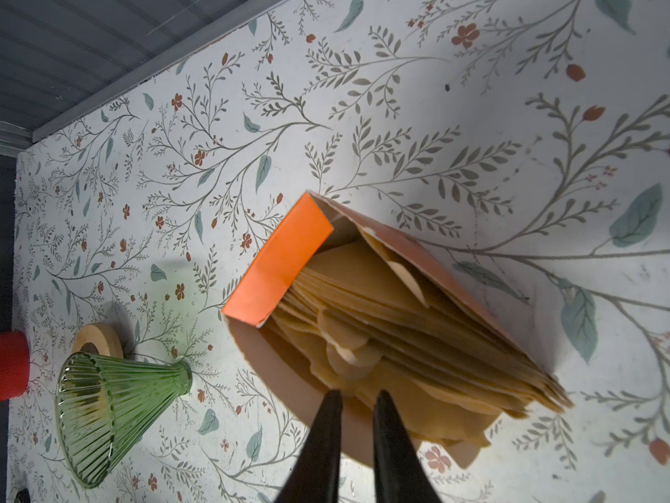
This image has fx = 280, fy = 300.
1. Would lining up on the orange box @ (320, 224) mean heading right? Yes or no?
No.
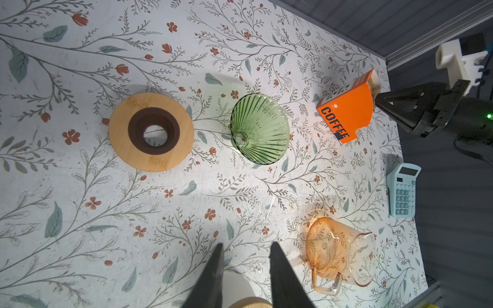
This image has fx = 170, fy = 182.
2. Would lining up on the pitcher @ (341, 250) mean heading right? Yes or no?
Yes.
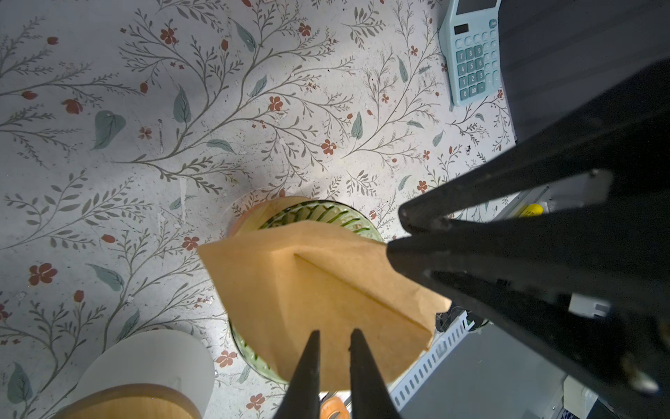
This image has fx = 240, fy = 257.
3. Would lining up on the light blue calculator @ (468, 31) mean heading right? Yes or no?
Yes.
